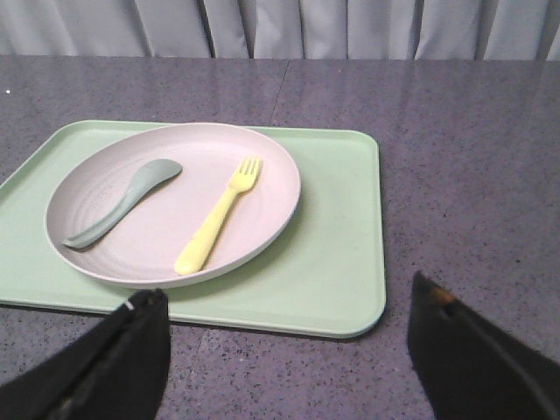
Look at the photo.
> Camera's-eye view: which sideways move, left or right, would risk hitting the fork seen at x=219, y=227?
Left.
> If the gripper must move away from the fork seen at x=219, y=227, should it shift right or left in this view?
Right.
